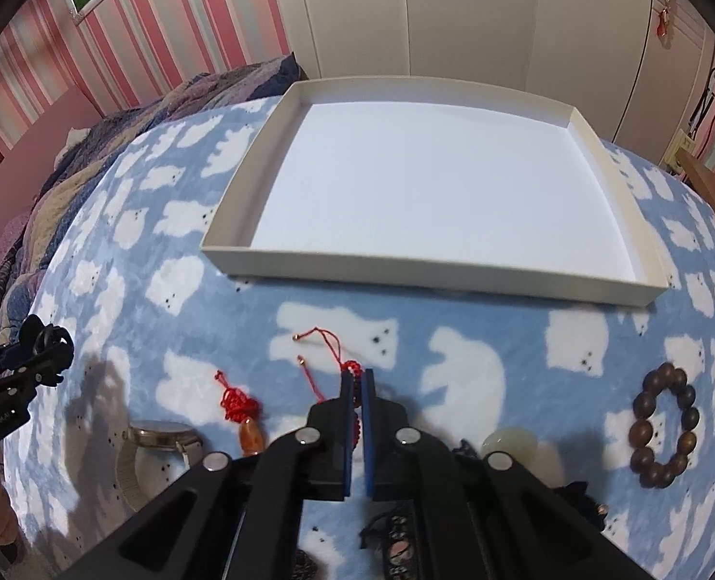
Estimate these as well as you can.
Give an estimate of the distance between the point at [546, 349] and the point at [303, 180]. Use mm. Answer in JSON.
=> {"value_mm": 222}
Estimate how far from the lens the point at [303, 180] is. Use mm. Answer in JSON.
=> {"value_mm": 236}
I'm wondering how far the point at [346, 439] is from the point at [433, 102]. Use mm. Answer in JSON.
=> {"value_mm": 332}
